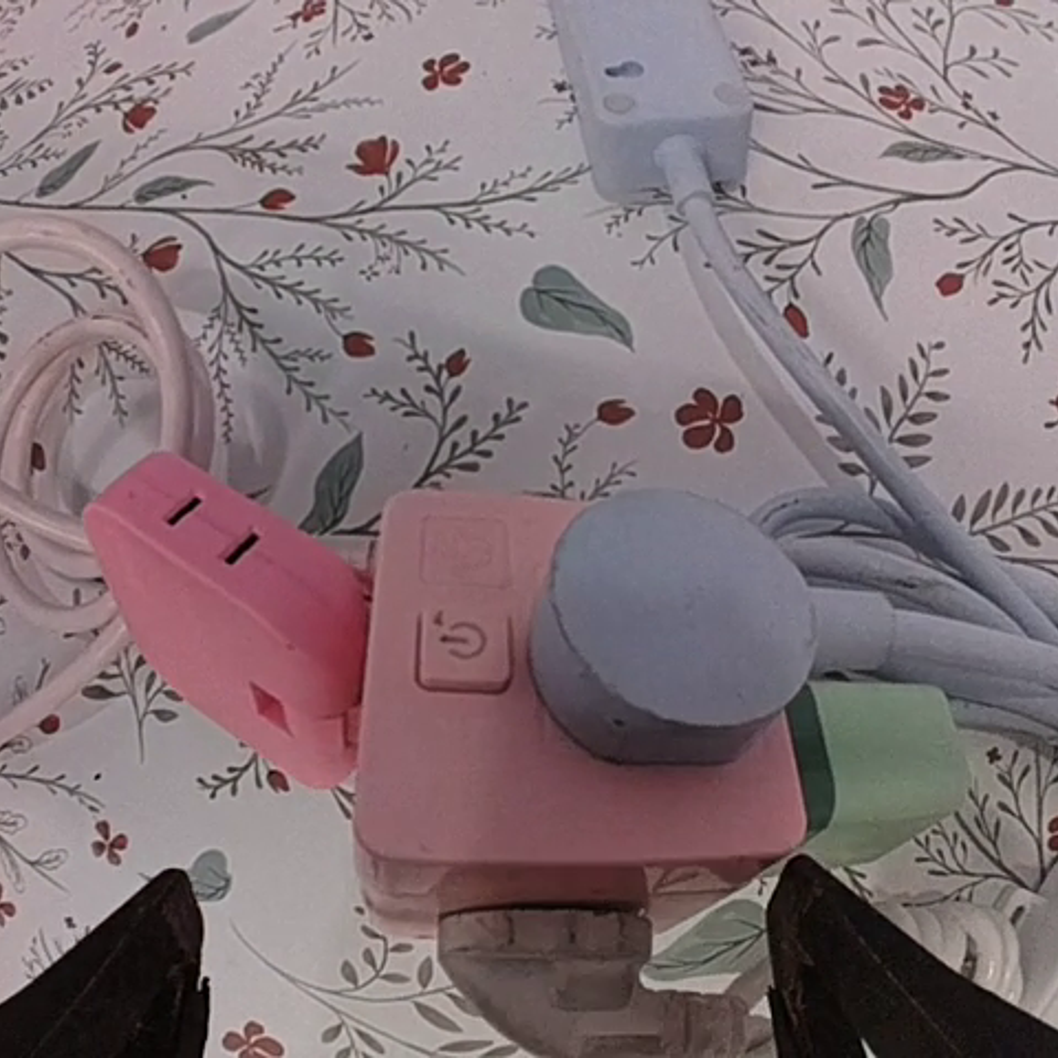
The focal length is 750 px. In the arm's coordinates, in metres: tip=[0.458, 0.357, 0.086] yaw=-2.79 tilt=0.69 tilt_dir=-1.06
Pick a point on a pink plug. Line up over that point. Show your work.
Pink plug: pixel (247, 616)
Where the gripper would land: (485, 909)
Gap right in the picture ≈ -0.033 m
Gap up in the picture ≈ 0.042 m
Picture right, in the arm's axes = (cos(yaw), sin(yaw)) = (cos(-2.79), sin(-2.79)) = (-0.939, -0.344)
Picture up, in the arm's axes = (-sin(yaw), cos(yaw)) = (0.344, -0.939)
Move = gap right · picture right + gap up · picture up = -0.033 · (-0.939, -0.344) + 0.042 · (0.344, -0.939) = (0.045, -0.028) m
New position = tip + move = (0.458, 0.357) + (0.045, -0.028) = (0.503, 0.329) m
Distance to move = √(0.045² + (-0.028)²) = 0.053 m
Lined up before the move (within 0.02 m)? 0.053 ≥ 0.02, so no
